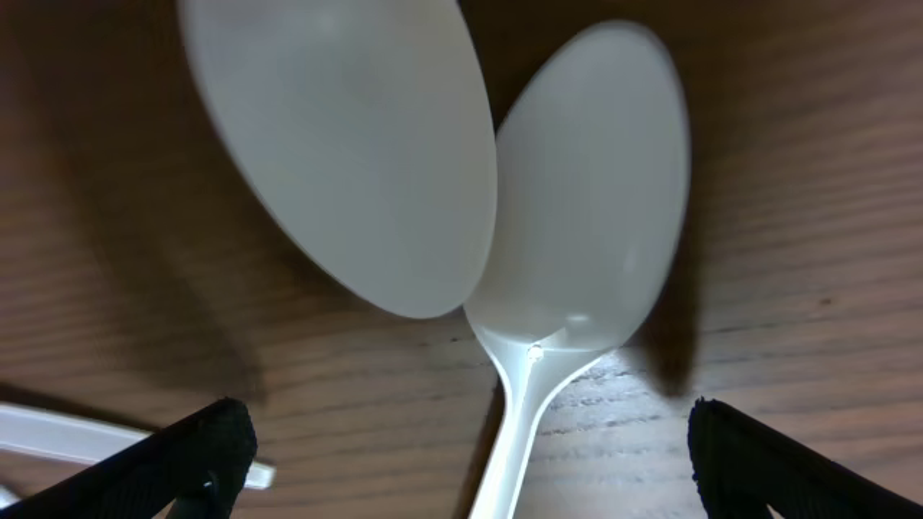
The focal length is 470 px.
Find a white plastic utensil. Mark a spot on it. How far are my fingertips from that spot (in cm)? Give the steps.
Where the fingertips would meet: at (460, 426), depth ~ 9.5 cm
White plastic utensil: at (341, 81), depth ~ 6.0 cm
Forward = object depth - fingertip depth = 6.0 - 9.5 = -3.5 cm
Right of the fingertips ~ -1.5 cm
Down from the fingertips ~ -5.7 cm
Distance = sqrt(forward**2 + right**2 + down**2) = sqrt((-3.5)**2 + (-1.5)**2 + (-5.7)**2) = 6.9 cm
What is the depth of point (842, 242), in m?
0.084
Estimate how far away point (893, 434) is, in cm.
10.4
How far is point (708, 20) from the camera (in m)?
0.068
